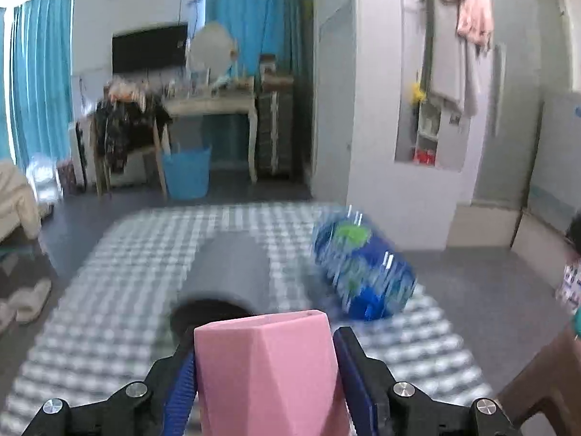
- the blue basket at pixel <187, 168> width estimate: 11.7 inches
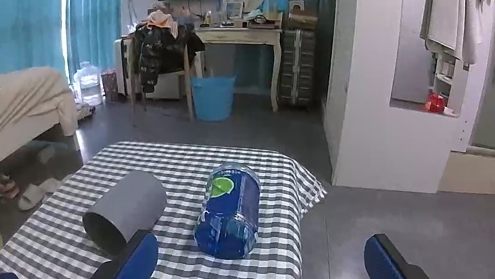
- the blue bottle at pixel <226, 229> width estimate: 2.4 inches
